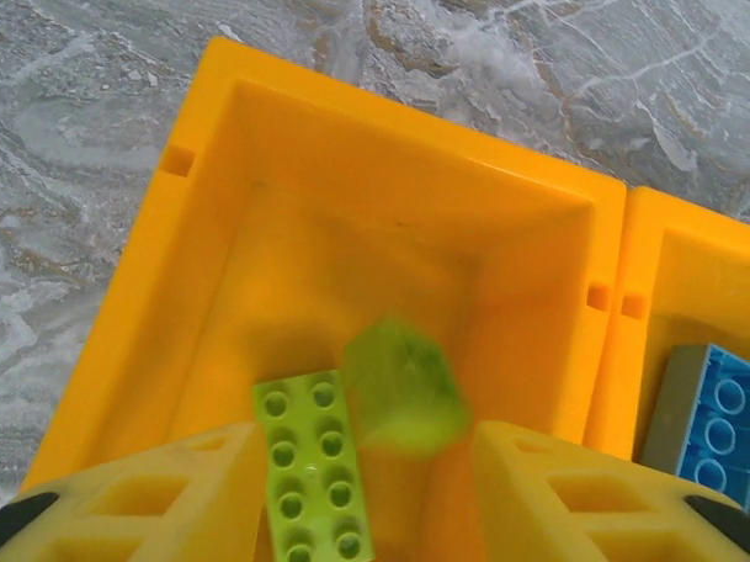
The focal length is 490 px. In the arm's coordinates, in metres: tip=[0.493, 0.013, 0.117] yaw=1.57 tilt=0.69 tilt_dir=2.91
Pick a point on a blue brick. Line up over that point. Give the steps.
Blue brick: at (711, 420)
Spot straight below the gripper: (330, 419)
Gap right in the image ≈ 0.145 m
Gap up in the image ≈ -0.004 m
Image right, in the arm's axes = (cos(yaw), sin(yaw)) = (cos(1.57), sin(1.57)) = (0.001, 1.000)
Image up, in the arm's axes = (-sin(yaw), cos(yaw)) = (-1.000, 0.001)
Move = gap right × image right + gap up × image up = 0.145 × (0.001, 1.000) + (-0.004) × (-1.000, 0.001) = (0.004, 0.145) m
Goal = tip + move = (0.493, 0.013) + (0.004, 0.145) = (0.497, 0.158) m
Distance to move = √(0.004² + 0.145²) = 0.145 m
Lined up before moving (within 0.02 m)? 0.145 ≥ 0.02, so no
